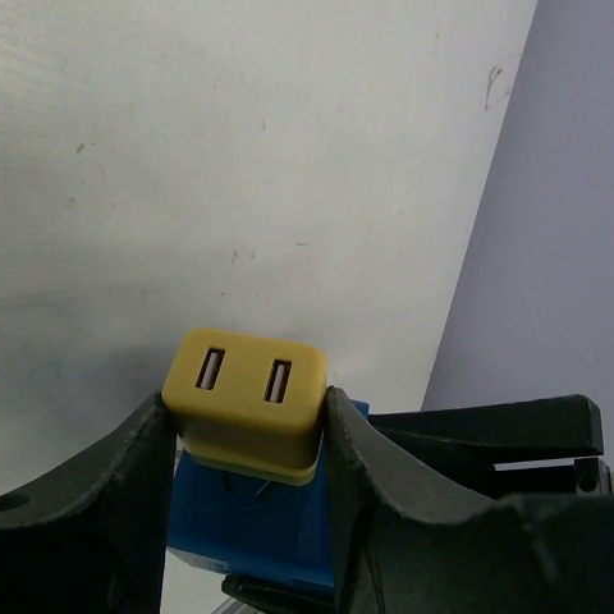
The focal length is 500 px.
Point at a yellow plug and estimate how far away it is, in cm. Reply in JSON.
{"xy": [247, 403], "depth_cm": 12.4}
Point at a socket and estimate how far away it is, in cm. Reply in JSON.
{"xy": [247, 526], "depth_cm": 15.3}
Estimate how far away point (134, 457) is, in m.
0.095
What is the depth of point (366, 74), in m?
0.307
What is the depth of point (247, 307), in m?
0.280
